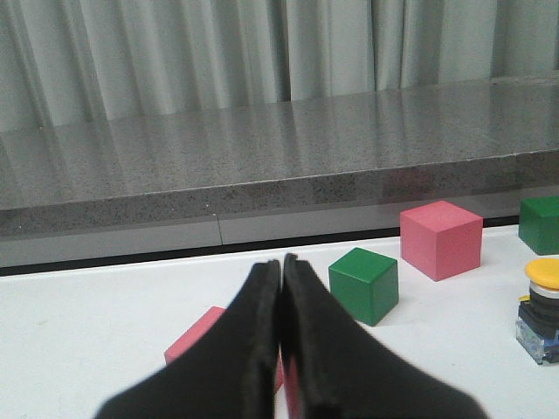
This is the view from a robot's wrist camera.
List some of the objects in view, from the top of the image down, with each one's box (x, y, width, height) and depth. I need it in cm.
- gray curtain: [0, 0, 559, 131], 110.7 cm
- green cube: [519, 196, 40, 59], 47.3 cm
- red cube: [400, 201, 83, 80], 44.5 cm
- green cube: [328, 248, 70, 78], 39.2 cm
- red cube: [164, 306, 61, 59], 33.9 cm

